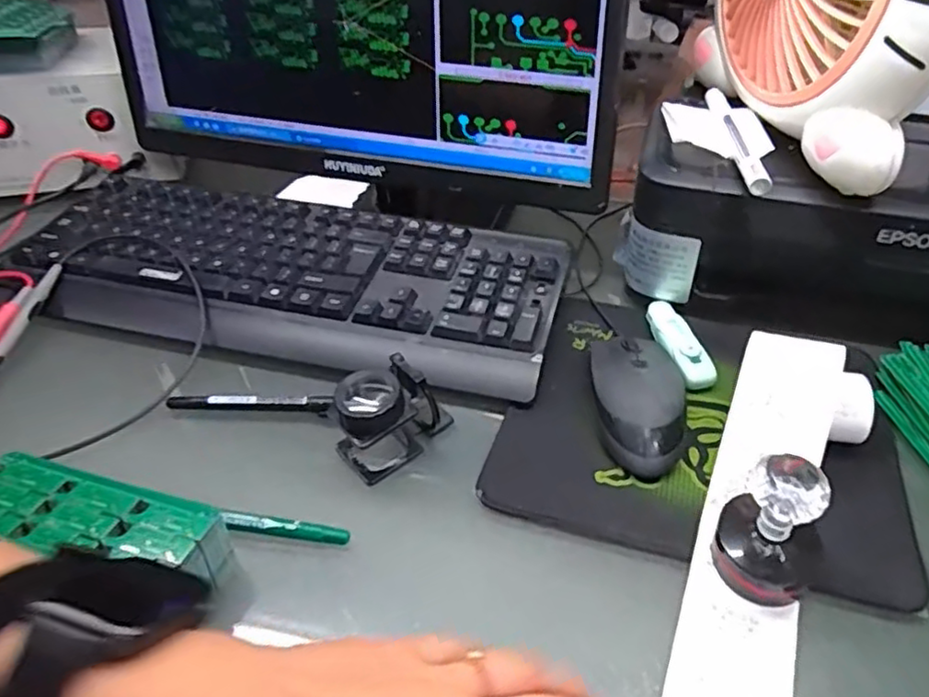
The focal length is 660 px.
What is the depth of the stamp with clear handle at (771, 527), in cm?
33.7
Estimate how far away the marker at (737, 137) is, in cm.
49.9
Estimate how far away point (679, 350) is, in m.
0.48
